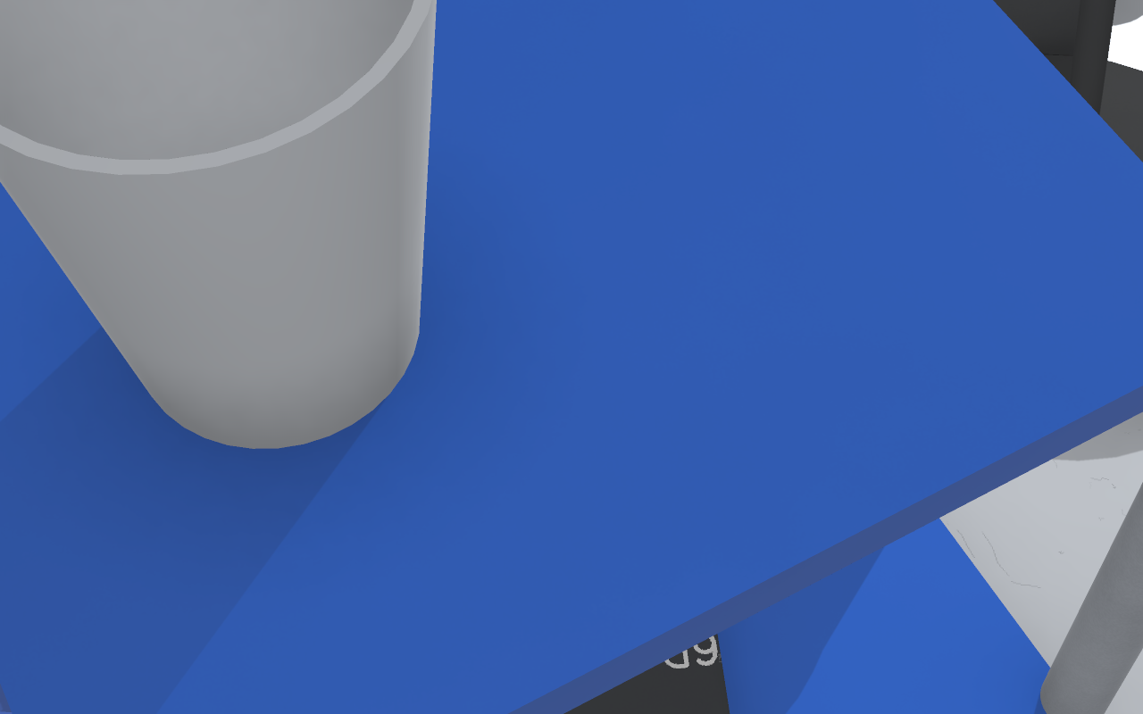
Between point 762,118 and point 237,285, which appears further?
point 762,118

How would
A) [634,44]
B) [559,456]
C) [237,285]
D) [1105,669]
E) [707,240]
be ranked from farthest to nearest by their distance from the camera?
[1105,669] → [634,44] → [707,240] → [559,456] → [237,285]

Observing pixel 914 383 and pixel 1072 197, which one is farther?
pixel 1072 197

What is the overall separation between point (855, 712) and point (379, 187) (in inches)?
12.78

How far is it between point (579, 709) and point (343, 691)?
23.0 centimetres

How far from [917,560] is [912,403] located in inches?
9.27

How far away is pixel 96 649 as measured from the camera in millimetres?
364

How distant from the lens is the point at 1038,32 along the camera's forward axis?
73.2 centimetres

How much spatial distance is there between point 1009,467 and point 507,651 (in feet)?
0.378

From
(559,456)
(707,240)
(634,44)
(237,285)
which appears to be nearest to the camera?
(237,285)

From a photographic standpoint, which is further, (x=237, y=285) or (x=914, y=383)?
(x=914, y=383)

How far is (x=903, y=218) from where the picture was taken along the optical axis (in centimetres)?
41.8

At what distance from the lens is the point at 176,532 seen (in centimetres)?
37.8

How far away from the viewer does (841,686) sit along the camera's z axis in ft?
1.938

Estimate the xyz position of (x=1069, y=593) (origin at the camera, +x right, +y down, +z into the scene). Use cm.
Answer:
(17.0, 8.1, 62.3)

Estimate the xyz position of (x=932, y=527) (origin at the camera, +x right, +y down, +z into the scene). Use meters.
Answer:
(0.123, 0.058, 0.621)

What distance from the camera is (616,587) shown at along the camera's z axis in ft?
1.211

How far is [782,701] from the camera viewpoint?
58.9 centimetres

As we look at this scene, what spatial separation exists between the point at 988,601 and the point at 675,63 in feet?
0.818

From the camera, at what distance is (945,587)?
609 millimetres

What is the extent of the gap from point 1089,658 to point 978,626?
64 mm

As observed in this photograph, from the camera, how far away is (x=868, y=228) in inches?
16.40

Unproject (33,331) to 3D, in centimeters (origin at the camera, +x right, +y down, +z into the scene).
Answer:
(-12.0, -0.6, 40.6)
